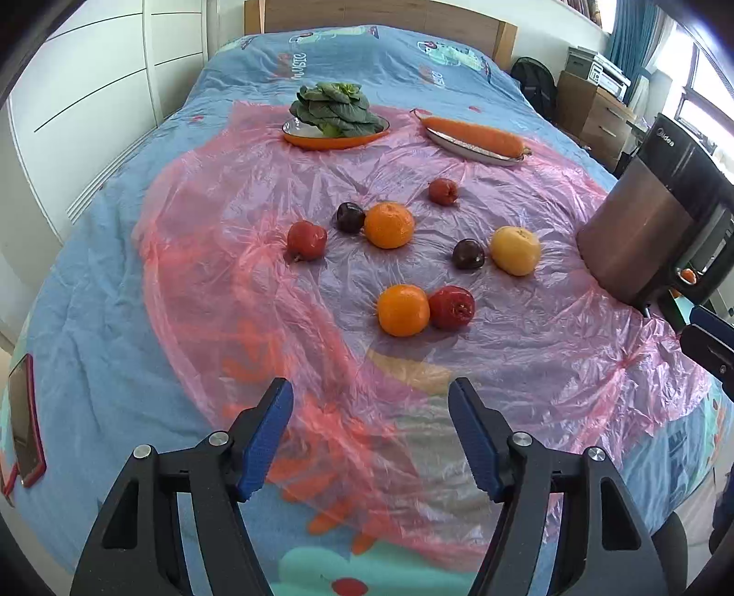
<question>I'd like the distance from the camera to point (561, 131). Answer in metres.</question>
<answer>1.168 m</answer>
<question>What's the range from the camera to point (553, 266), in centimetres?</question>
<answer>25.2 cm</answer>
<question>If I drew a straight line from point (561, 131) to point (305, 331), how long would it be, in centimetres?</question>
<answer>193.9 cm</answer>
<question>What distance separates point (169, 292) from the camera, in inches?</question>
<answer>7.3 in</answer>
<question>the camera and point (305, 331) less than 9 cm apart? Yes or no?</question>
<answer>no</answer>
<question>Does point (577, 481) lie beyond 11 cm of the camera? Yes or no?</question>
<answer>no</answer>
